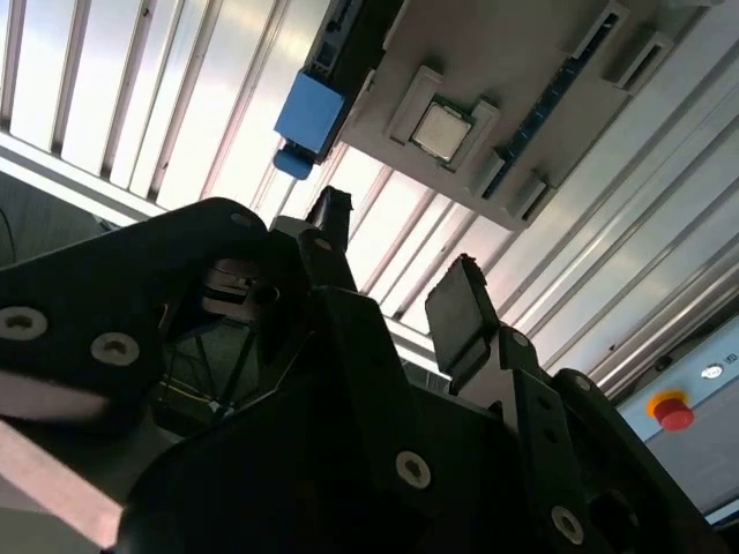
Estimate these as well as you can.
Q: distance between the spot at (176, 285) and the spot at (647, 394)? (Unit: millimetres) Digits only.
457
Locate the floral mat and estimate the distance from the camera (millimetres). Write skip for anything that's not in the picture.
skip
